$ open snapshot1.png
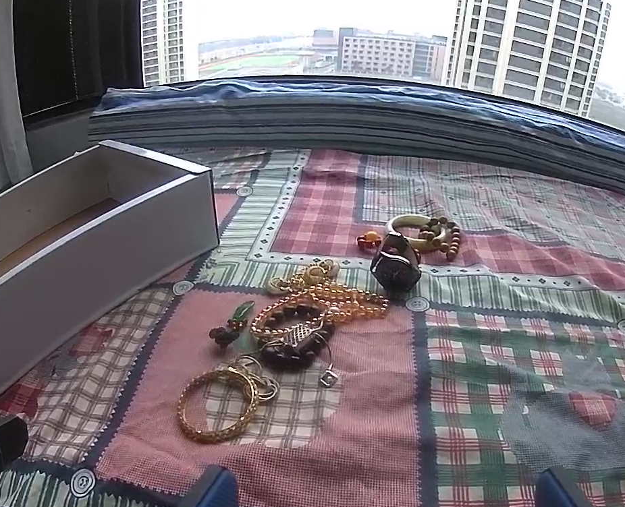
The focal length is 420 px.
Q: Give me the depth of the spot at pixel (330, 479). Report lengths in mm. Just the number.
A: 246
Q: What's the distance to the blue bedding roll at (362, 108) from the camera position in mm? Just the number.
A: 751
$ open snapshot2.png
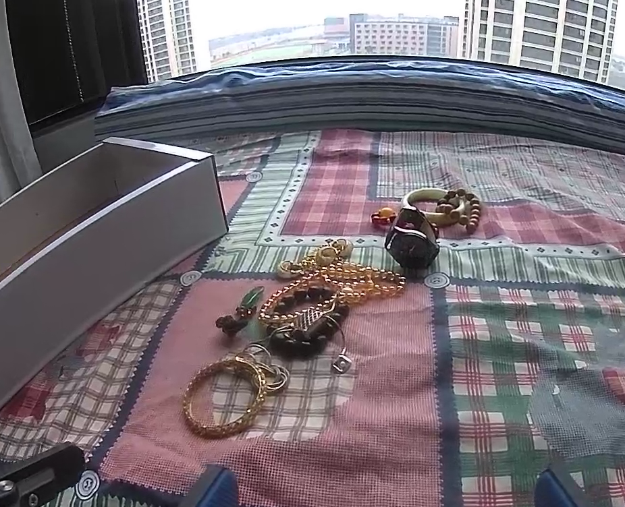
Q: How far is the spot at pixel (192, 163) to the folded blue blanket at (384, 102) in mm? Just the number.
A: 421
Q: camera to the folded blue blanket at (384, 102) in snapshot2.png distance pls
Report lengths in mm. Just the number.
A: 720
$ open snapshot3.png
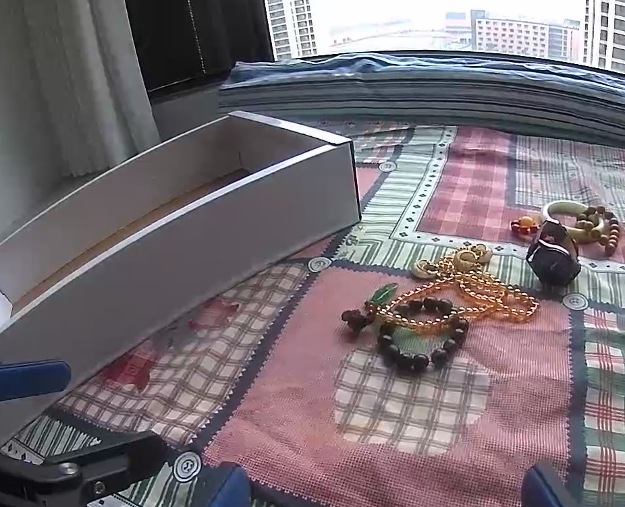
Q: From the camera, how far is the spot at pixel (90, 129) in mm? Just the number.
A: 969
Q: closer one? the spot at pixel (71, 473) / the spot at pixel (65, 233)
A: spot at pixel (71, 473)
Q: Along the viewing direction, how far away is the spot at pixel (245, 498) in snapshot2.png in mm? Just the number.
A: 219
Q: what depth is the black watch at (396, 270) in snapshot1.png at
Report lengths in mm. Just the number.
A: 414
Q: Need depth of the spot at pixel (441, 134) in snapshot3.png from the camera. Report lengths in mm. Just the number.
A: 666
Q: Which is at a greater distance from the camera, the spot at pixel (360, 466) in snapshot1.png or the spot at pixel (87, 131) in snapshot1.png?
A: spot at pixel (87, 131) in snapshot1.png
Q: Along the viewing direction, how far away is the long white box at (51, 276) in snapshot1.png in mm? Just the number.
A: 344
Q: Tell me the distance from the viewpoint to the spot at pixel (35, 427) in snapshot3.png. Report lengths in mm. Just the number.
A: 316
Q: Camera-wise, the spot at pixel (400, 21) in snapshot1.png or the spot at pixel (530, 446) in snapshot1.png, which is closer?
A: spot at pixel (530, 446) in snapshot1.png
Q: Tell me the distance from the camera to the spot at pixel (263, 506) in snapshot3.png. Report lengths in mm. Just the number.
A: 217
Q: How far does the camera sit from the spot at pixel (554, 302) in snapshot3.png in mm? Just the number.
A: 318
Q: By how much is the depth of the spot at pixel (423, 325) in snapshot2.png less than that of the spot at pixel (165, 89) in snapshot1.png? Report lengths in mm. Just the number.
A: 520
